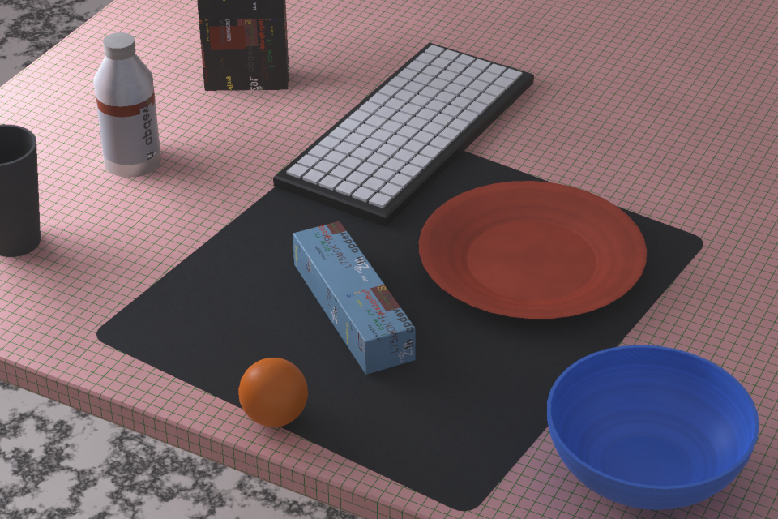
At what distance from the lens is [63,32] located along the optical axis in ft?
11.24

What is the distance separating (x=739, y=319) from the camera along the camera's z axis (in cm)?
152.8

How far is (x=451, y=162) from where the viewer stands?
172.0 cm

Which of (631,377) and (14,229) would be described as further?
(14,229)

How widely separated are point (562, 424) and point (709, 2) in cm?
77.3

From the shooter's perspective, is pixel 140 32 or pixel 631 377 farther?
pixel 140 32

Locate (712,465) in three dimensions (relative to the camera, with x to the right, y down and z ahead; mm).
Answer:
(257, 163, 1368)

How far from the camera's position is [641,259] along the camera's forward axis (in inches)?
61.63

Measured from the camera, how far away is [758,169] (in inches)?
67.45

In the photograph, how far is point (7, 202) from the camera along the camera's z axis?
1560mm

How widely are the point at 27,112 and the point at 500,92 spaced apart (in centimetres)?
49.6

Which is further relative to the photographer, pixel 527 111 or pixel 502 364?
pixel 527 111

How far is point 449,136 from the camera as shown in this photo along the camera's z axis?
5.678ft

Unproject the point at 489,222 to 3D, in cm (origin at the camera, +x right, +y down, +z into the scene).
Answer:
(9.6, -3.5, 163.3)

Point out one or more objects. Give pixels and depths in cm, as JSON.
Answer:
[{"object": "plate", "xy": [532, 250], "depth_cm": 160.2}, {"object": "bowl", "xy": [651, 426], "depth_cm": 141.1}]

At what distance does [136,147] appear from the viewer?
168.8 centimetres

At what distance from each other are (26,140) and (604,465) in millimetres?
610

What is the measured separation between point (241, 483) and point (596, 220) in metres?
0.97
